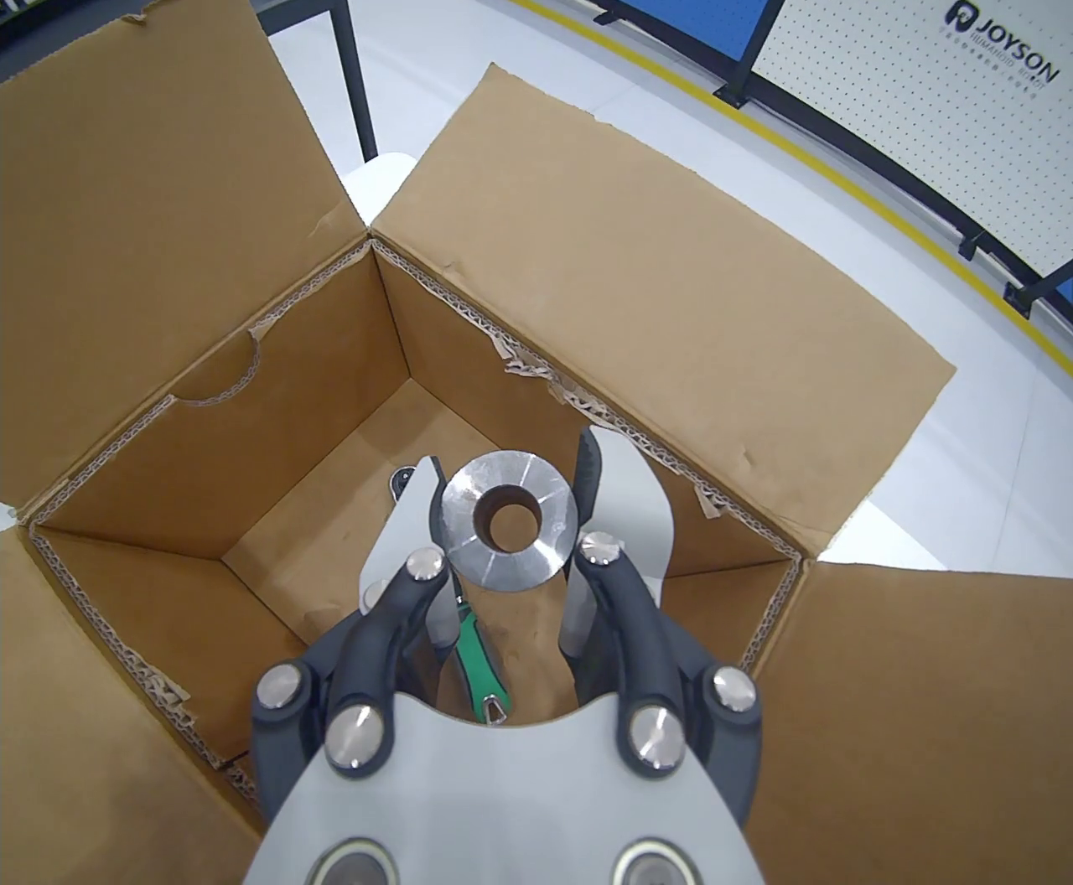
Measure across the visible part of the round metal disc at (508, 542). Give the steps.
True size: about 3.8 cm
Edges: (508, 451), (508, 592)
Size in the image = 592 - 451 = 141 px
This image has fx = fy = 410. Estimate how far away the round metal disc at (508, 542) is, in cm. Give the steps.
Distance = focal length * true size / size in the image = 410 * 3.8 / 141 = 11.0 cm
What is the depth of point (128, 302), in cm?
16.9
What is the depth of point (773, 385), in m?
0.199
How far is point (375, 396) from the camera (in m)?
0.344
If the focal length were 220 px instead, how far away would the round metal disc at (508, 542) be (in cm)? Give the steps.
Distance = focal length * true size / size in the image = 220 * 3.8 / 141 = 5.9 cm
